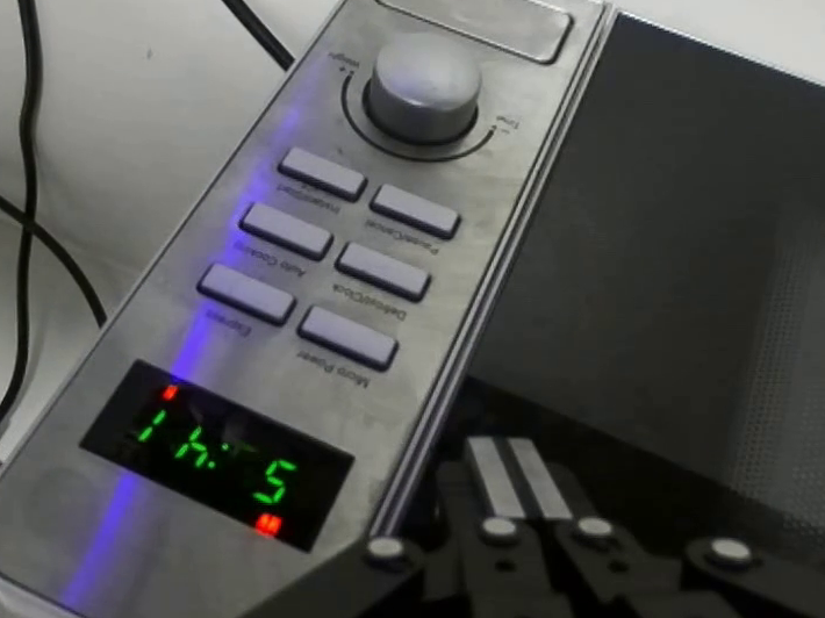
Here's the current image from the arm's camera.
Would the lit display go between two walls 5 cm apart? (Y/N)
Y
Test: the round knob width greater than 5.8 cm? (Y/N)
N
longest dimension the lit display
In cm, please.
Best guess, 5.5 cm.
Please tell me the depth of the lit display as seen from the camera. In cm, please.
About 17.6 cm.
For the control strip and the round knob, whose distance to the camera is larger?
The round knob is further away.
